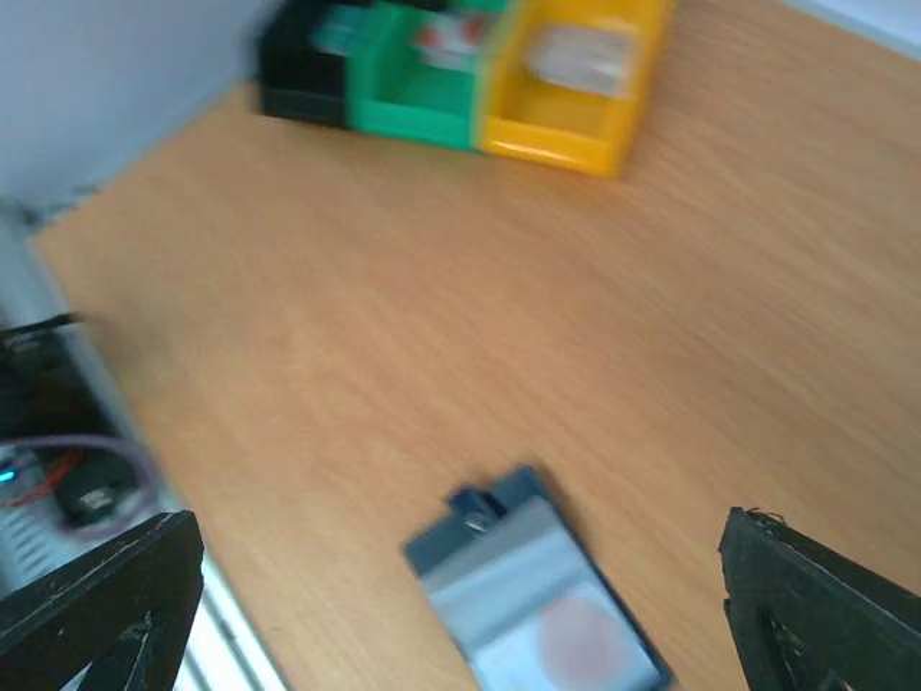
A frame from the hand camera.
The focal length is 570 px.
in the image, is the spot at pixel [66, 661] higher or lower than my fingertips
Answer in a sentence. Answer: In the image, the spot at pixel [66, 661] appears lower than the fingertips.
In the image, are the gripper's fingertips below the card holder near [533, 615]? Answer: No.
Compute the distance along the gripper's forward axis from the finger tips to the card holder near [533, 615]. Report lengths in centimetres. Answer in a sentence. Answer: Ignoring sideways offset, the card holder near [533, 615] is ahead of the fingertips along the approach axis by 17.4cm.
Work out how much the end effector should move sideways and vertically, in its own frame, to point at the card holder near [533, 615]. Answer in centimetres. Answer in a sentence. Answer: To line the gripper up with the card holder near [533, 615] in its own frame, it should move 4.6cm right and 23.8cm down.
